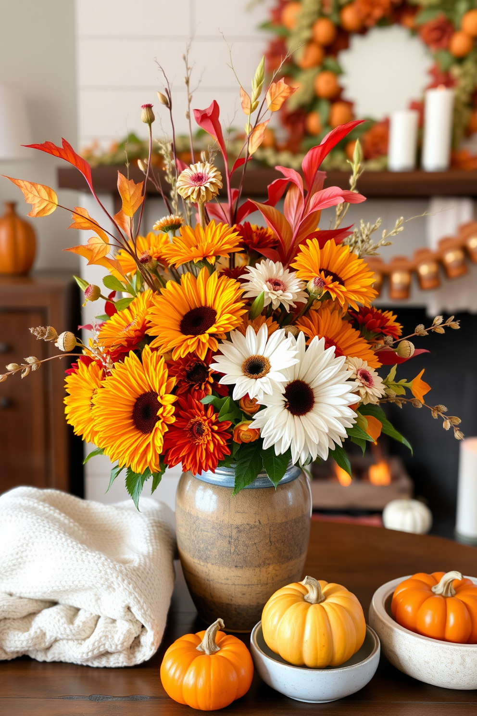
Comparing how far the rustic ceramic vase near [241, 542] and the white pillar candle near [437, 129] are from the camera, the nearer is the rustic ceramic vase.
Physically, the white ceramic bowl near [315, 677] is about 5 inches in length.
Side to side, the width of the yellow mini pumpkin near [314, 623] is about 4 inches.
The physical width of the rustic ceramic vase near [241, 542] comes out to 7 inches.
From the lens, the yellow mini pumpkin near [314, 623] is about 37 inches away.
